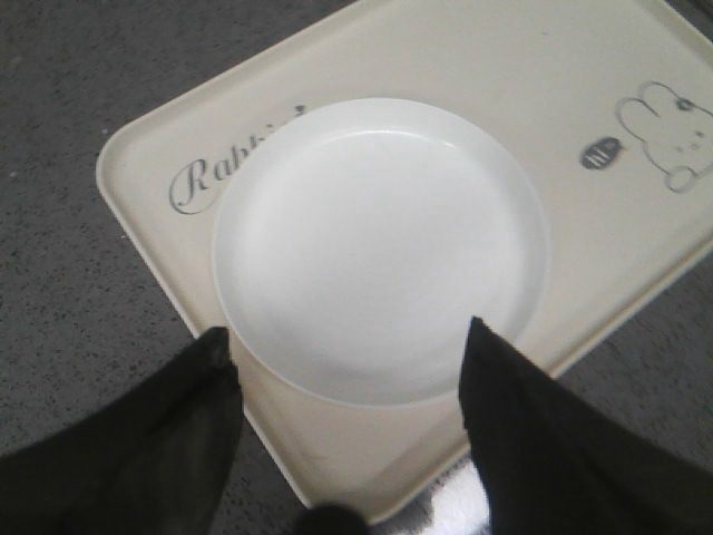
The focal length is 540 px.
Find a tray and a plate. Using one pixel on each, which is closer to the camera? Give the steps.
Tray: at (563, 80), depth ≈ 36.8 cm
Plate: at (380, 223), depth ≈ 32.0 cm
Depths: 32.0 < 36.8
Closer to the camera: plate
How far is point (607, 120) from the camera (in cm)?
35.7
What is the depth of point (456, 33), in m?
0.379
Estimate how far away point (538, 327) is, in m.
0.303
